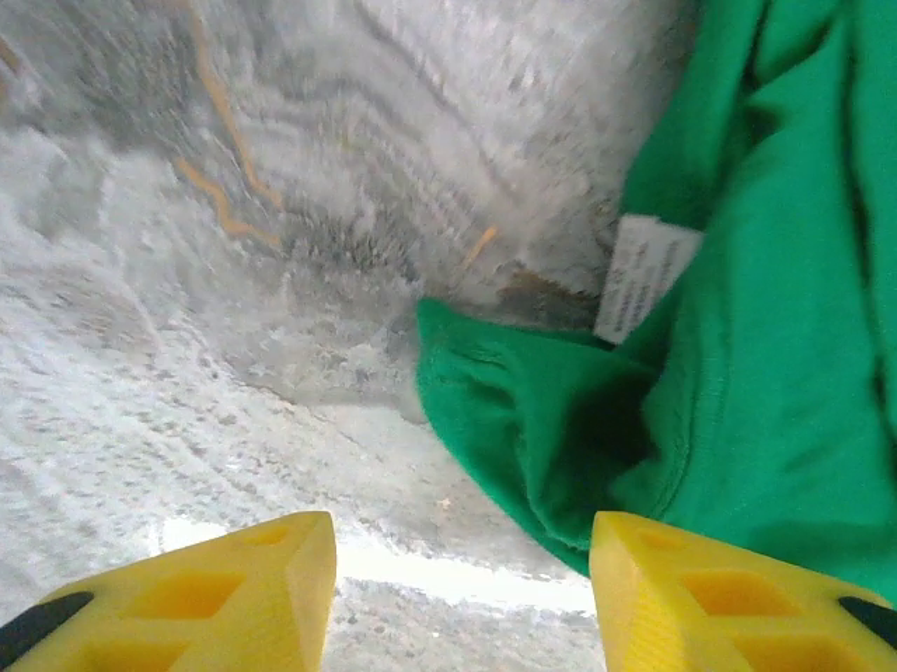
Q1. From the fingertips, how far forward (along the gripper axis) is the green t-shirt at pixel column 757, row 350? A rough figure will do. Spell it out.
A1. Five centimetres.

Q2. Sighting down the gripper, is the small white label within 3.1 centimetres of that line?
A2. No.

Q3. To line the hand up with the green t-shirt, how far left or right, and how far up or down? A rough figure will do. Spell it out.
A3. Right by seven centimetres, up by one centimetre.

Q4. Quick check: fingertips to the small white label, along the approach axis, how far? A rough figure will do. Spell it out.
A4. Six centimetres.

